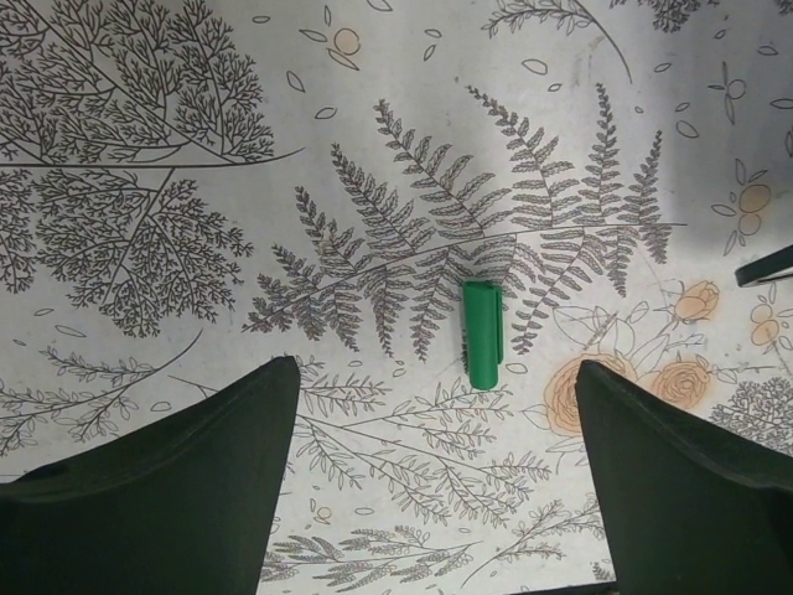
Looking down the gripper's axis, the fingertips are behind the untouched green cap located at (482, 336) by 0.03 m.
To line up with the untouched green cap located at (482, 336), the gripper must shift right.
